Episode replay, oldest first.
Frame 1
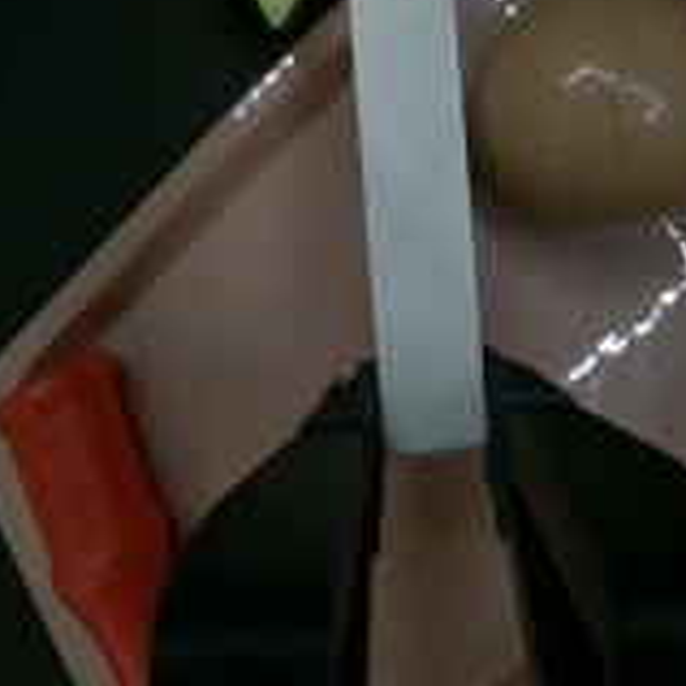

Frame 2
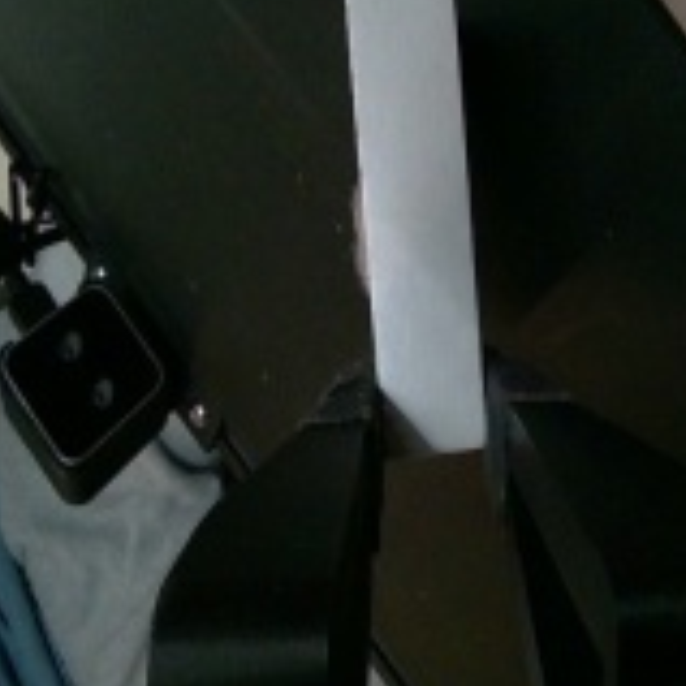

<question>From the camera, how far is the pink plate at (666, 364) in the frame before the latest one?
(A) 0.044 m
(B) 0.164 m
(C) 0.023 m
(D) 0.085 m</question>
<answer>B</answer>
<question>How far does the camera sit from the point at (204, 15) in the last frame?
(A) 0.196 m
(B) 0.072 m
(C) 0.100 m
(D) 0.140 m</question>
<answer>A</answer>
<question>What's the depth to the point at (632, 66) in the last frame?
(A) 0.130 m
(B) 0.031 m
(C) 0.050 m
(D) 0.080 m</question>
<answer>A</answer>
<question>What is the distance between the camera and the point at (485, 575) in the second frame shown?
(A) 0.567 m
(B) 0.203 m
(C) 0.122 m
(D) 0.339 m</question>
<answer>B</answer>
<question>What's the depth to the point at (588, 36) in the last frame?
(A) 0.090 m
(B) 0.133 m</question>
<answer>B</answer>
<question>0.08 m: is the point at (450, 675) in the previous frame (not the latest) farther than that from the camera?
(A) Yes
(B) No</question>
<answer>A</answer>
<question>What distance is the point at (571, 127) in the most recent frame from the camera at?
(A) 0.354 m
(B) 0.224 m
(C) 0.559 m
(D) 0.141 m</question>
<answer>D</answer>
